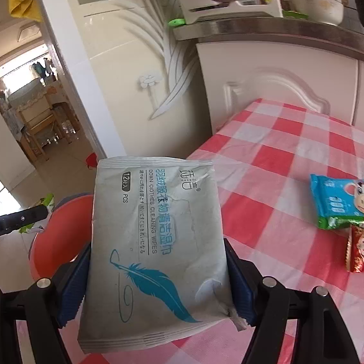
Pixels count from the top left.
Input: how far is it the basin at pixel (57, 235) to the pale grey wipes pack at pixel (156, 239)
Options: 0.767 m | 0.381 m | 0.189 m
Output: 0.381 m
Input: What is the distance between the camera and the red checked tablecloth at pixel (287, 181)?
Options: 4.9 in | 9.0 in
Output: 9.0 in
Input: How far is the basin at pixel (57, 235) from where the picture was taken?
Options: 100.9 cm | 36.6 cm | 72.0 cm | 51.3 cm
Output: 36.6 cm
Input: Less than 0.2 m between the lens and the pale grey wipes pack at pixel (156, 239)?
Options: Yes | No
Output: Yes
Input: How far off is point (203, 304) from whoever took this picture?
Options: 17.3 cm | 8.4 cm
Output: 8.4 cm
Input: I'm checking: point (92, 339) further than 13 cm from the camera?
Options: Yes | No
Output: No
